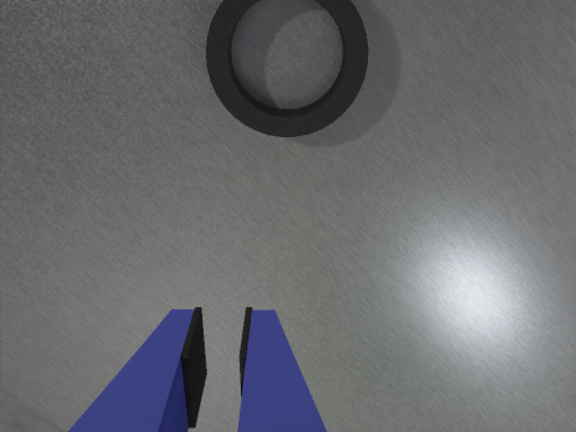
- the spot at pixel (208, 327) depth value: 443mm
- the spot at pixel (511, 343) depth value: 449mm
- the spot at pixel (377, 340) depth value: 448mm
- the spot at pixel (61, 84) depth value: 361mm
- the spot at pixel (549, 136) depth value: 376mm
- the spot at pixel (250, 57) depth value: 354mm
